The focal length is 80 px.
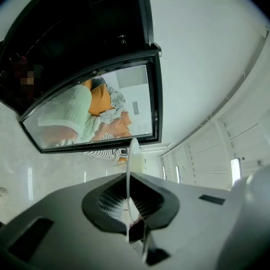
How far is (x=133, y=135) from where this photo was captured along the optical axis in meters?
0.387

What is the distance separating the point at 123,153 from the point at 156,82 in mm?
1717

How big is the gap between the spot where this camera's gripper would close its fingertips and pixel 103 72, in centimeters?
29.7

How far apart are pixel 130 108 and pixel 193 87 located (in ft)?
3.601

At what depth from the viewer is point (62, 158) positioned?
0.684 meters

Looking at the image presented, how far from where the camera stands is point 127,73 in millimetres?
231

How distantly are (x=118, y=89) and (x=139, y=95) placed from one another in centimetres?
8.0

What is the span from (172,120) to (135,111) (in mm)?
1498

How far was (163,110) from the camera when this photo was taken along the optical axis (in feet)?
4.191

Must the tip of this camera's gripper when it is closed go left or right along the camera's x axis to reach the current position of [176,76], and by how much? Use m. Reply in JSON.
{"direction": "right", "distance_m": 0.472}

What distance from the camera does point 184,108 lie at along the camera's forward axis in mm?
1258

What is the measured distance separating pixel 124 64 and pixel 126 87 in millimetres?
79

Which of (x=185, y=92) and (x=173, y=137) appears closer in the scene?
(x=185, y=92)

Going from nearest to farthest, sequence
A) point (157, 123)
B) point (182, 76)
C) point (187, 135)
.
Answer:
point (157, 123), point (182, 76), point (187, 135)

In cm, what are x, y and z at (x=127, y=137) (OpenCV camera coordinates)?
(-3.4, 1.2, 38.0)

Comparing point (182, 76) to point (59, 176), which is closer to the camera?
point (59, 176)

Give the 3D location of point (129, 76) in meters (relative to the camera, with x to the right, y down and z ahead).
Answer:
(-0.018, -0.204, 0.239)

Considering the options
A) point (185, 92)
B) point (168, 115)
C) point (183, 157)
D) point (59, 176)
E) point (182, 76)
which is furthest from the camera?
point (183, 157)

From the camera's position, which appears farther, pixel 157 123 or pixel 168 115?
pixel 168 115

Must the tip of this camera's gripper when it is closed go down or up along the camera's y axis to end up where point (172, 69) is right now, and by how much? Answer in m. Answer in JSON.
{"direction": "up", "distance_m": 0.719}

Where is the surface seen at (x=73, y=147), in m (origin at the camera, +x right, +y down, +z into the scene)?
(-0.359, 0.074, 0.387)

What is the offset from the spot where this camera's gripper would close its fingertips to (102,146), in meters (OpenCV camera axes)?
(-0.162, 0.005, 0.269)

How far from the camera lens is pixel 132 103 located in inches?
11.86

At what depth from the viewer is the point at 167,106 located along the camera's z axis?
3.906 feet

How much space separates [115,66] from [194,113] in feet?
5.781

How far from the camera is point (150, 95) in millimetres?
274

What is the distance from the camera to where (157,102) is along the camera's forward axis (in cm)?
27.4
